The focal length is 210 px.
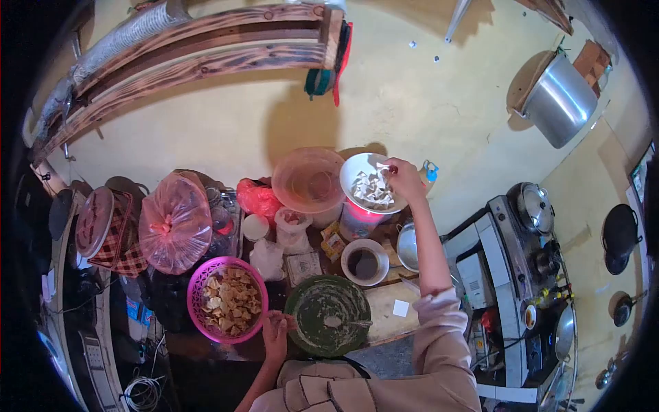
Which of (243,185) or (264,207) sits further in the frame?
(243,185)

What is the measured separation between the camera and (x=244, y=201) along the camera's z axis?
0.636 meters

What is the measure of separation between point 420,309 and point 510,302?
1.175 metres

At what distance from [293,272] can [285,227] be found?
0.487 feet

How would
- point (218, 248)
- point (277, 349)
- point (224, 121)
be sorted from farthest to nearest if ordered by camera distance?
1. point (218, 248)
2. point (224, 121)
3. point (277, 349)

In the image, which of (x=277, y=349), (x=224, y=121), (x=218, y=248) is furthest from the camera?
(x=218, y=248)

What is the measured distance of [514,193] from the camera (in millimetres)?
1047

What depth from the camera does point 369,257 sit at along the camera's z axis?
0.975 m

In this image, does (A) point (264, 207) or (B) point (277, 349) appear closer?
(B) point (277, 349)

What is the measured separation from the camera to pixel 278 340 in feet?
1.198

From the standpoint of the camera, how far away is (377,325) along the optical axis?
592mm

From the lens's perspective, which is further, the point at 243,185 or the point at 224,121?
the point at 243,185

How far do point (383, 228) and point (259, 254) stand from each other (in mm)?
477

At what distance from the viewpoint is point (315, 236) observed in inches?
26.85

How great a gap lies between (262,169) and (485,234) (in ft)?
4.467

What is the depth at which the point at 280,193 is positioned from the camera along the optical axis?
1.845 feet

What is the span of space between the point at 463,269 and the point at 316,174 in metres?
1.526

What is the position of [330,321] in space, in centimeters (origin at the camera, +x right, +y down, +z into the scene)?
(-2.4, 35.3, 58.9)

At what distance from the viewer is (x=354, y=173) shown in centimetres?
57.6

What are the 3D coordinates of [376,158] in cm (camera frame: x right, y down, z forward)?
(10.7, -13.5, 57.2)

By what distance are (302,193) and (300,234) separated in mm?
131

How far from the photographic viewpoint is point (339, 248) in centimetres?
72.0

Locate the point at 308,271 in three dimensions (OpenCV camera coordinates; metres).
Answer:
(-0.090, 0.194, 0.613)
